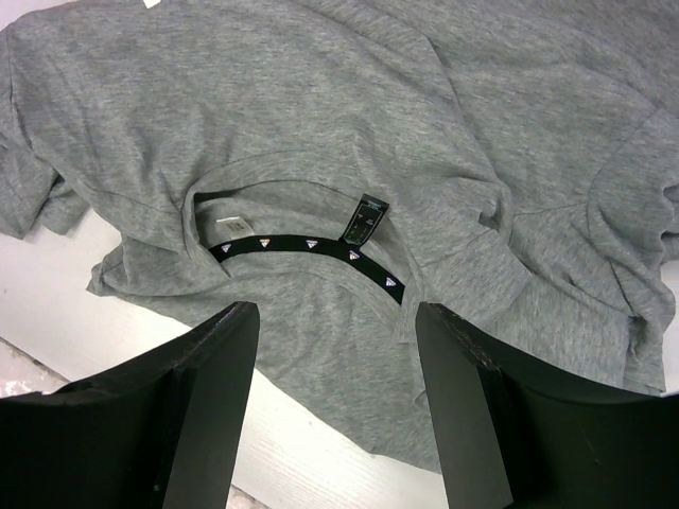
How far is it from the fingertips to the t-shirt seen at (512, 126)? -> 18 centimeters
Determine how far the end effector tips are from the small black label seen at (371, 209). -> 11 centimeters
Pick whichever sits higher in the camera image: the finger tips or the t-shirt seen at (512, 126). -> the t-shirt seen at (512, 126)
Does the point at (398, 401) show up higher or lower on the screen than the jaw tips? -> lower
